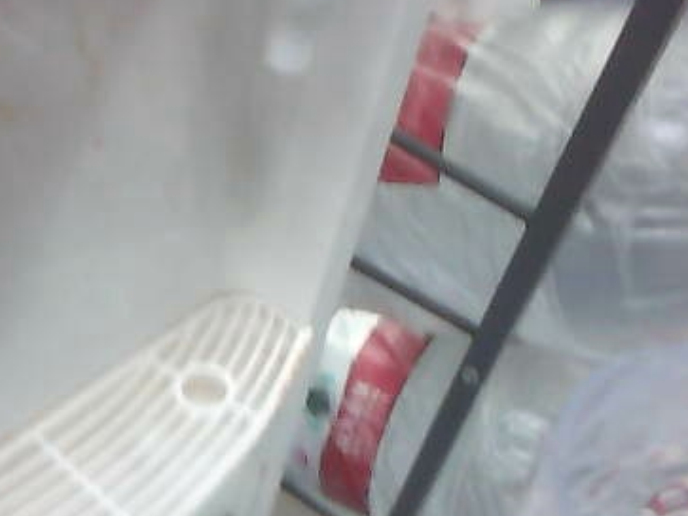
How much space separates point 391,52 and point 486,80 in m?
0.266

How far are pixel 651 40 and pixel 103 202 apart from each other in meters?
0.291

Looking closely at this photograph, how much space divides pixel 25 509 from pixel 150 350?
8.1 cm

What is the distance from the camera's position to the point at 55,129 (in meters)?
0.226

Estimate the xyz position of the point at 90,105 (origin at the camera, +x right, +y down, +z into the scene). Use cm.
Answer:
(-6.8, -4.1, 23.2)

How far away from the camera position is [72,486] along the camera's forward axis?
288 millimetres

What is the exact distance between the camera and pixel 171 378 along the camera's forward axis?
331 millimetres

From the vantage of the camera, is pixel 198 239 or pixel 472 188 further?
pixel 472 188

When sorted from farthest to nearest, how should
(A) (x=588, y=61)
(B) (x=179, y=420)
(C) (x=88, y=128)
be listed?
(A) (x=588, y=61), (B) (x=179, y=420), (C) (x=88, y=128)

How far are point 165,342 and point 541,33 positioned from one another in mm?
307

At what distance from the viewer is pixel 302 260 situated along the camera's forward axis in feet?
1.131

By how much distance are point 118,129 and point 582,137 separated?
0.947 ft

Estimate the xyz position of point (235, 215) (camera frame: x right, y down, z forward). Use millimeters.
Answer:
(-42, -17, 337)

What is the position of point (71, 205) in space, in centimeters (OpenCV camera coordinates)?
(-8.0, -1.5, 25.1)

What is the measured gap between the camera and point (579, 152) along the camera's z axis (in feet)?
1.540

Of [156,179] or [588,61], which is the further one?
[588,61]

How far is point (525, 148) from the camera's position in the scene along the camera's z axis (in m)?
0.520

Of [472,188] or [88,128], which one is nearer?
[88,128]

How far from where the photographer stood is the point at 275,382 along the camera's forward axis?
346 mm

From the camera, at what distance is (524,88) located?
0.525 m

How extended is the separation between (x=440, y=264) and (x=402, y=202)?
4.9 cm

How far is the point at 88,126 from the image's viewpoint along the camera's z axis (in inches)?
9.31

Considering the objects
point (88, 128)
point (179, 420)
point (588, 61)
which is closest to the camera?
point (88, 128)
